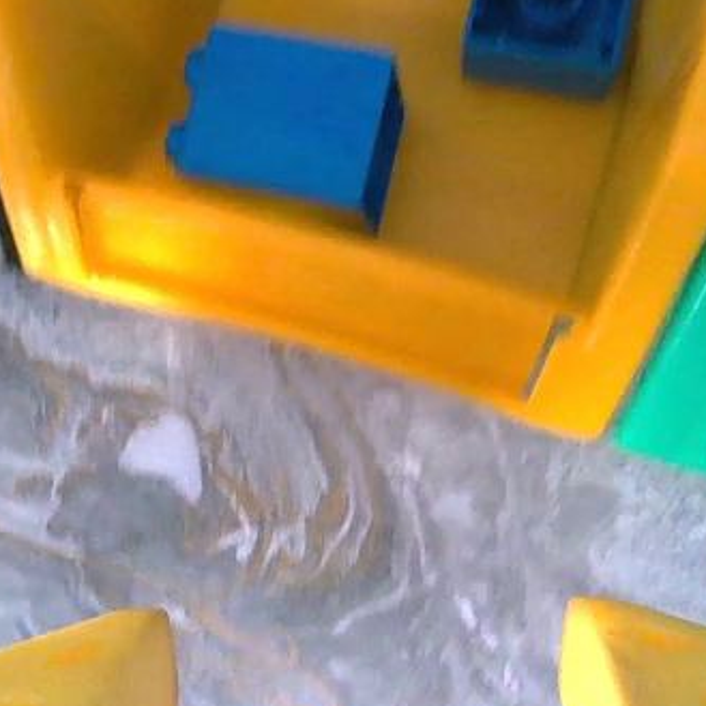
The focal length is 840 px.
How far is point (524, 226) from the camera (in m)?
0.19
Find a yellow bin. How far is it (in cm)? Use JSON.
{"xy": [543, 228], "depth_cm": 18.6}
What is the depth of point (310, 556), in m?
0.19
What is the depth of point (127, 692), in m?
0.08
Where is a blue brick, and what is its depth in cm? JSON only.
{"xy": [297, 116], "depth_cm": 16.3}
